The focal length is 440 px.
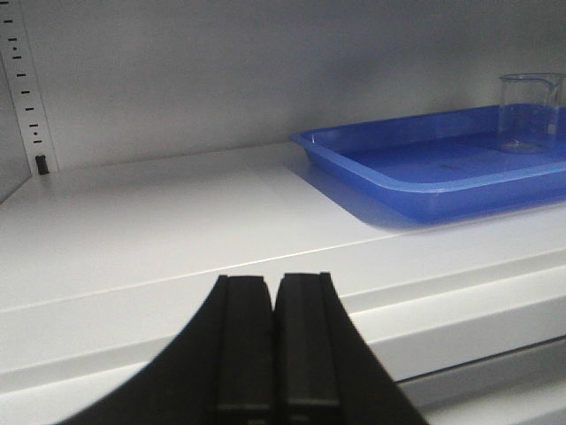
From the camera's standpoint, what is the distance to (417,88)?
65.1 centimetres

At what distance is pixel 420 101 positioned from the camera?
25.89 inches

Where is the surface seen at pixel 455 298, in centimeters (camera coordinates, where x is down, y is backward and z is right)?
(5.6, -23.1, 9.6)

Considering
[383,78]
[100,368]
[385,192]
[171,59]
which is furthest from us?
[383,78]

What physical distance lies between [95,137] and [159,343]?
1.360 feet

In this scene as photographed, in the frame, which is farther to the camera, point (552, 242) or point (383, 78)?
point (383, 78)

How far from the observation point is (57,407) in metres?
0.178

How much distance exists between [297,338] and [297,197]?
0.962 ft

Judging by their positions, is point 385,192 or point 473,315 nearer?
point 473,315

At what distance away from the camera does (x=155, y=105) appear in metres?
0.565

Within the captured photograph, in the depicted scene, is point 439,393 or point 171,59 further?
point 171,59

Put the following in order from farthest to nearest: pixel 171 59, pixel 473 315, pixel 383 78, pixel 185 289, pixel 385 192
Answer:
pixel 383 78 > pixel 171 59 > pixel 385 192 > pixel 185 289 > pixel 473 315

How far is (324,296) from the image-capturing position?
0.102m

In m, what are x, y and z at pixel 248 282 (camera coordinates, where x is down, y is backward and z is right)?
(0.022, -0.108, -0.006)

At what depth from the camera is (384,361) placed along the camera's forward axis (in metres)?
0.214

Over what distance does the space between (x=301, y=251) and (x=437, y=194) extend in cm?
9.3

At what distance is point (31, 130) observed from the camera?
535mm

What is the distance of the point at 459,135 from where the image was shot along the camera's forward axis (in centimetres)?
55.5

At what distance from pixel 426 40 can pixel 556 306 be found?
500 millimetres

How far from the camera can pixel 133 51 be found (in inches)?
21.34

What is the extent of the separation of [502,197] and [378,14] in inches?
15.63

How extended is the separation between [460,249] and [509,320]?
0.051 m

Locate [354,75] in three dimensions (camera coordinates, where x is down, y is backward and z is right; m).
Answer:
(-0.166, -0.622, 0.115)
